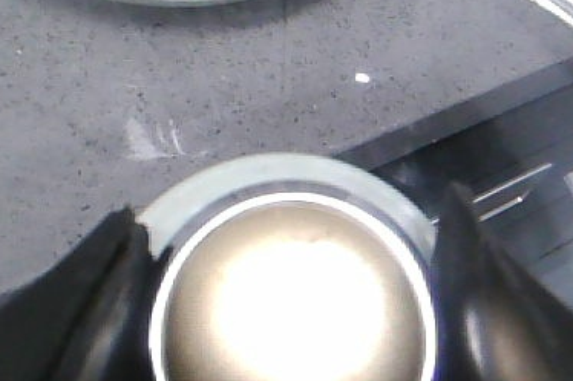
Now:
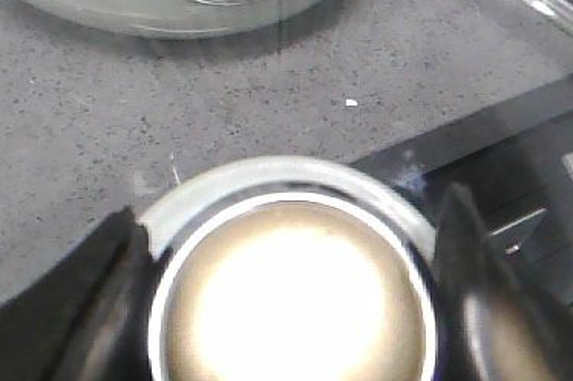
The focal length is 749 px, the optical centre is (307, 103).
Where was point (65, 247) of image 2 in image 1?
[58, 239]
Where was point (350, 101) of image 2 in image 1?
[360, 76]
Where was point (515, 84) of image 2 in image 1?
[537, 58]
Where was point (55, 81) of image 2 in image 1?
[45, 53]
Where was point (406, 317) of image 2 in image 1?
moved
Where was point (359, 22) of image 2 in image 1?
out of view
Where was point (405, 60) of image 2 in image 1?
[420, 29]
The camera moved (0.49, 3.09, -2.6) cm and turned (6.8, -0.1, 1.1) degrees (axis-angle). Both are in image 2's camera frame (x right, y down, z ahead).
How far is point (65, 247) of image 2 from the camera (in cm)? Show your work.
Same point in image 1: (58, 239)
Lens distortion: small
Without the rotation = (58, 239) rotated by (-6.8, 0.1, -1.1) degrees = (56, 338)
Shift in y = 338 - 247 = 91 px
Pixels from centre = 338 - 103 = 235 px
Depth = (focal length · move down - pixels from centre · move ahead) / shift = (749 · 3.09 - 235 · (-2.6)) / 91 = (2314.41 - (-611)) / 91 = 2925.41 / 91 = 32.1 cm
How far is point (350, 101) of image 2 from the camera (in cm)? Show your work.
Same point in image 1: (360, 76)
Lens distortion: small
Without the rotation = (360, 76) rotated by (-6.8, 0.1, -1.1) degrees = (362, 164)
Shift in y = 164 - 101 = 63 px
Pixels from centre = 164 - 103 = 61 px
Depth = (focal length · move down - pixels from centre · move ahead) / shift = (749 · 3.09 - 61 · (-2.6)) / 63 = (2314.41 - (-158.6)) / 63 = 2473.01 / 63 = 39.3 cm
